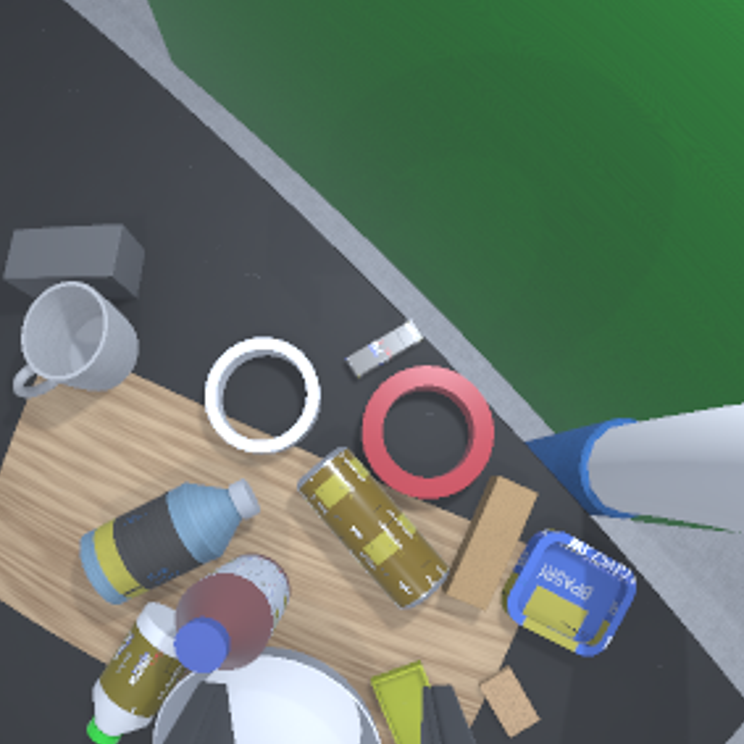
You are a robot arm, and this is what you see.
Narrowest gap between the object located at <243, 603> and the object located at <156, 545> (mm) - 7 millimeters
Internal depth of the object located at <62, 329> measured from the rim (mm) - 78 millimeters
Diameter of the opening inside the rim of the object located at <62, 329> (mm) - 75 millimeters
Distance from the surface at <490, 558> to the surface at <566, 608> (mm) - 94 millimeters
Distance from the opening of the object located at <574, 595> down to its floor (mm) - 15 millimeters
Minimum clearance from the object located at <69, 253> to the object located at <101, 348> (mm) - 11 millimeters
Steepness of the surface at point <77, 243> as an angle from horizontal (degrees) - 0°
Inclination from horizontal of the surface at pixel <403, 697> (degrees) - 0°
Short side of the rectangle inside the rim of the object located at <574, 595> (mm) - 69 millimeters
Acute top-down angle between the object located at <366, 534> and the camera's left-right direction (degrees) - 50°
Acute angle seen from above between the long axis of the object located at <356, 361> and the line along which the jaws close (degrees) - 31°
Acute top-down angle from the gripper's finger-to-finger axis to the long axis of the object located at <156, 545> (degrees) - 26°
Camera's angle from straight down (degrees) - 11°
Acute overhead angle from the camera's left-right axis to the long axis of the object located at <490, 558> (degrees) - 65°
